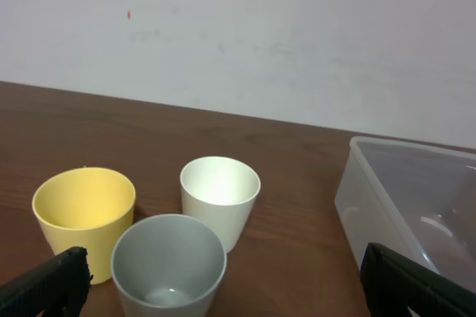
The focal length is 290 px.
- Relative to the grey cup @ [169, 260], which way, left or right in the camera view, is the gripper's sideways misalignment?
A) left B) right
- B) right
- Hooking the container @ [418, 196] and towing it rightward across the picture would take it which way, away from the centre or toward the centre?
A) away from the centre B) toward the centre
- A) away from the centre
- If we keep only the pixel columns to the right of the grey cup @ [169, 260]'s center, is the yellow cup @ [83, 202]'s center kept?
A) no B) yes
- A) no
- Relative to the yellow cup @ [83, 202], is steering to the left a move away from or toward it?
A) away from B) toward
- B) toward
